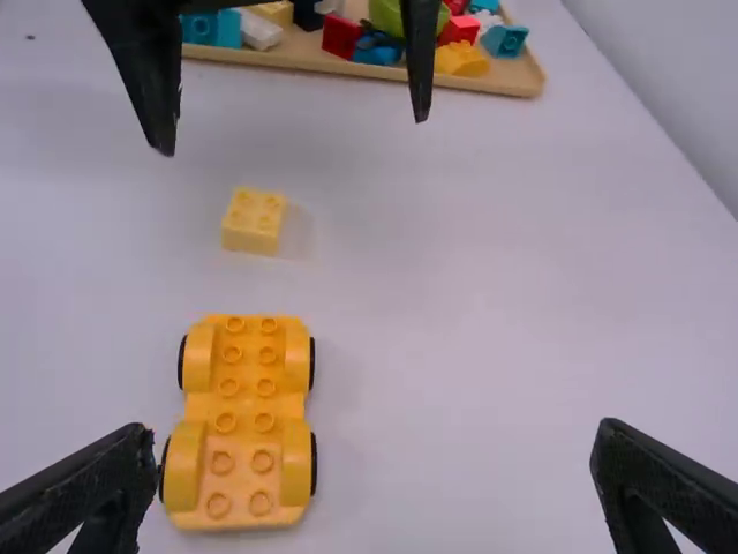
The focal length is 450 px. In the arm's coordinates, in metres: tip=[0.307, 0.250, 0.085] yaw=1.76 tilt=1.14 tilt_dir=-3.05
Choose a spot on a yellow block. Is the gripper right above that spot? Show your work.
Yellow block: at (254, 221)
Going straight down, the gripper lands at: (316, 545)
Offset right in the picture ~ -0.049 m
Offset up in the picture ~ 0.162 m
Picture right, in the arm's axes = (cos(yaw), sin(yaw)) = (cos(1.76), sin(1.76)) = (-0.188, 0.982)
Picture up, in the arm's axes = (-sin(yaw), cos(yaw)) = (-0.982, -0.188)
Move = offset right * picture right + offset up * picture up = -0.049 * (-0.188, 0.982) + 0.162 * (-0.982, -0.188) = (-0.150, -0.079) m
New position = tip + move = (0.307, 0.250) + (-0.150, -0.079) = (0.157, 0.171) m
Length of the move = sqrt((-0.150)**2 + (-0.079)**2) = 0.170 m
Lined up (within 0.02 m)? 0.170 >= 0.02, so no
